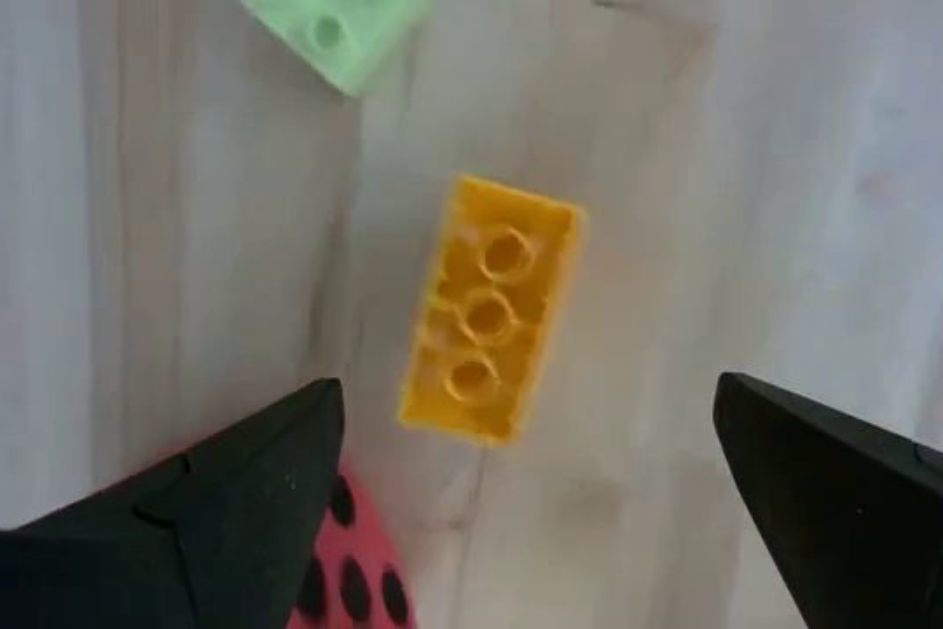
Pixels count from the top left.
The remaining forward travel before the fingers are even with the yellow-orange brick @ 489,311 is 3.6 cm.
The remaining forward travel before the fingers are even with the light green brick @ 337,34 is 4.5 cm.
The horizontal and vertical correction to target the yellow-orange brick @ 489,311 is 1.1 cm to the left and 0.6 cm up.
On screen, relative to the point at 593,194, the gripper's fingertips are lower.
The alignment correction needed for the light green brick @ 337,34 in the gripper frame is 4.5 cm to the left and 6.9 cm up.
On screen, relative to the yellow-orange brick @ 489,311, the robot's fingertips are lower.
